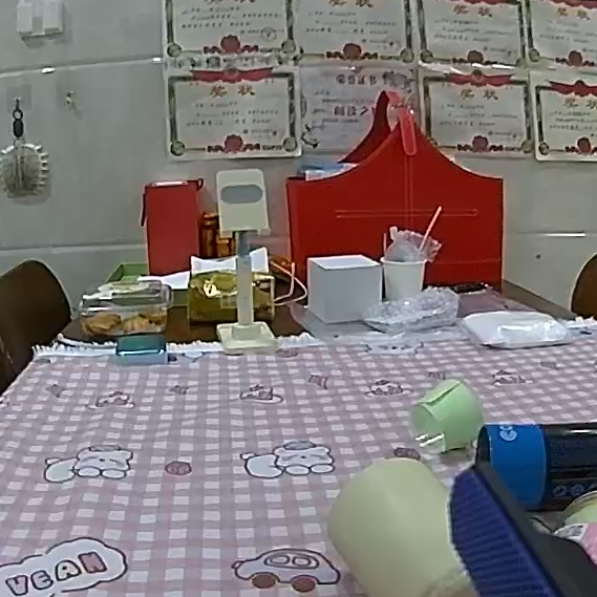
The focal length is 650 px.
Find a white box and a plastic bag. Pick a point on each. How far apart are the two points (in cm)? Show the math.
White box: at (345, 284), depth ≈ 96.7 cm
Plastic bag: at (432, 307), depth ≈ 89.3 cm
Difference in the image plane ≈ 12.0 cm
Depth difference = 96.7 - 89.3 = 7.4 cm
Distance = sqrt(difference in the image plane^2 + depth difference^2) = sqrt(12.0^2 + 7.4^2) = 14.1 cm
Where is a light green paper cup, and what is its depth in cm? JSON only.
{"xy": [450, 412], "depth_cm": 52.2}
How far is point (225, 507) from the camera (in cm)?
48.2
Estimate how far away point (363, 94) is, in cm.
130.3
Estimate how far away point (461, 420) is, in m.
0.521
